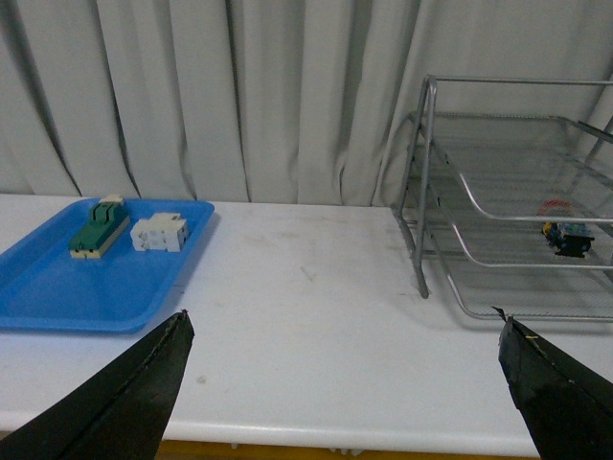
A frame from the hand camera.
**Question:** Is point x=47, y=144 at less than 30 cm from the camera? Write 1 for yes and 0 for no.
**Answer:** 0

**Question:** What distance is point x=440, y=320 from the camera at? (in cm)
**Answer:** Around 47.9 cm.

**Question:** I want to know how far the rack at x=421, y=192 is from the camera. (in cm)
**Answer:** Somewhere near 53.7 cm.

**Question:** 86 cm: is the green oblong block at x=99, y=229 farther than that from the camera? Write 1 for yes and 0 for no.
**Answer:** 0

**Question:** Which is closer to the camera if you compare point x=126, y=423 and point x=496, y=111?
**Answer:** It's point x=126, y=423.

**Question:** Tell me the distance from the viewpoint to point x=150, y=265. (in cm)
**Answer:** I'd estimate 56.8 cm.

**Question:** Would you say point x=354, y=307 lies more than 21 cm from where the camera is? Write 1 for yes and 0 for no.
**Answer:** 1

